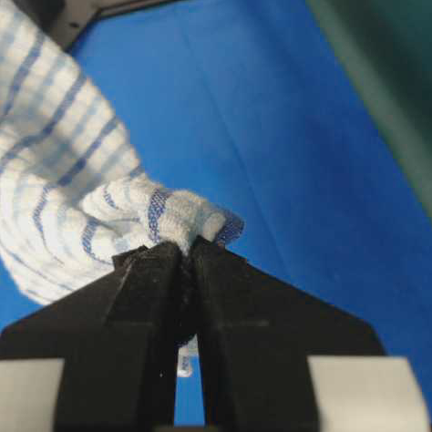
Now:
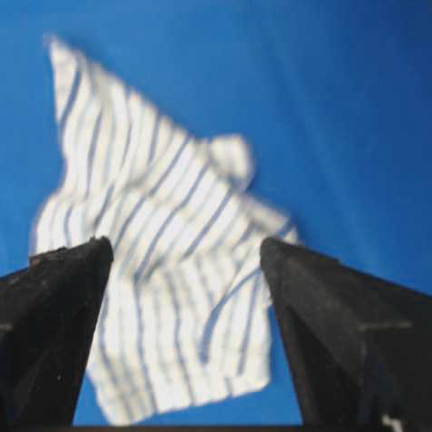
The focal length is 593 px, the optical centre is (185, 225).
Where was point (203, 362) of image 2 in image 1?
out of view
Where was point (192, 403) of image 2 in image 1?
out of view
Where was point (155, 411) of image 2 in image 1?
out of view
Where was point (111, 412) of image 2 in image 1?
out of view
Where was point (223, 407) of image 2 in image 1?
out of view
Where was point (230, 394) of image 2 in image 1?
out of view
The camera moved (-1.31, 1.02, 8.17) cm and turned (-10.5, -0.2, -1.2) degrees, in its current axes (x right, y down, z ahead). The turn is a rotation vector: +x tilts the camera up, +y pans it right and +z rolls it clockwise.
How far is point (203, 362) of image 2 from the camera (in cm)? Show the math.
Match in image 1: out of view, so can't triangulate
Depth: about 41.9 cm
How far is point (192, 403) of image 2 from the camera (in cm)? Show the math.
Match in image 1: out of view, so can't triangulate
Depth: about 41.3 cm
